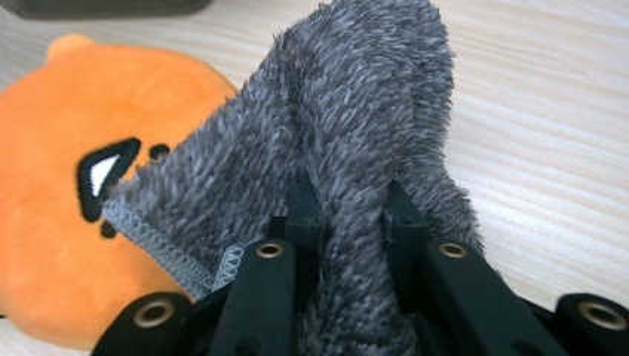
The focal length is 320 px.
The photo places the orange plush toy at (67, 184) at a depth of 122 millimeters.
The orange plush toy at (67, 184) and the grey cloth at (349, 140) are 110 millimeters apart.
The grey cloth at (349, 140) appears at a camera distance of 86 millimeters.
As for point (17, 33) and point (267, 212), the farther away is point (17, 33).
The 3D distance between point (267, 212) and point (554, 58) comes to 241 millimeters.
